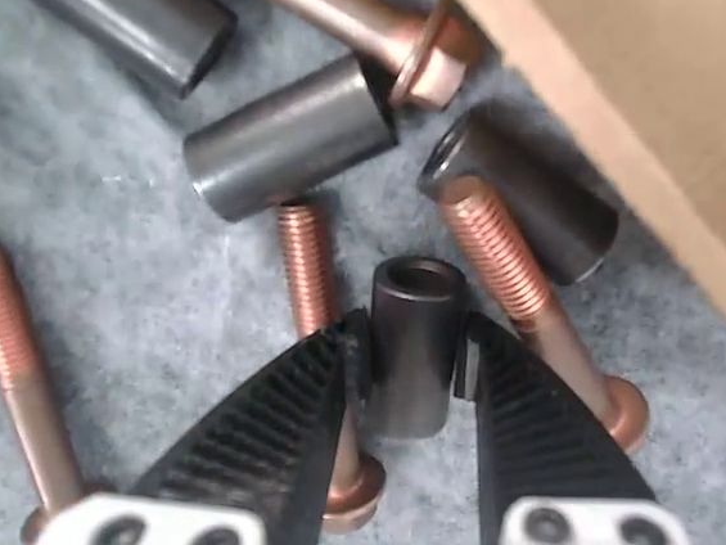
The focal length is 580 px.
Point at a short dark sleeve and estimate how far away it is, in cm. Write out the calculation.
Position in the image: (413, 345)
Edge pixels: (405, 439), (426, 257)
Span in the image = √((426 - 405)² + (439 - 257)²) = 183 px
True span ≈ 3.6 cm
Depth = focal length · true span / span in the image = 580 · 3.6 / 183 = 11.4 cm
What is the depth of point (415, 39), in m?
0.094
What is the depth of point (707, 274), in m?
0.077
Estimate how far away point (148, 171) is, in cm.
11.4
